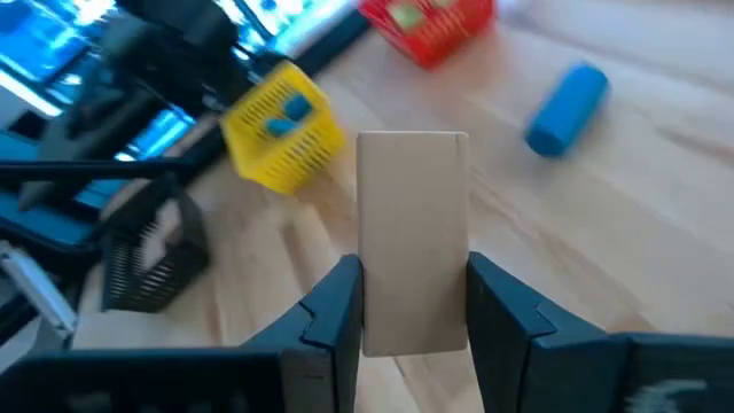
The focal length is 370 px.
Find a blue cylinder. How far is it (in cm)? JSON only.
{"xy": [567, 110], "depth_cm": 25.6}
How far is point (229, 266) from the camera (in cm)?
39.1
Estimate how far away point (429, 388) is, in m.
0.23
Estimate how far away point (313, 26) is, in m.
0.61
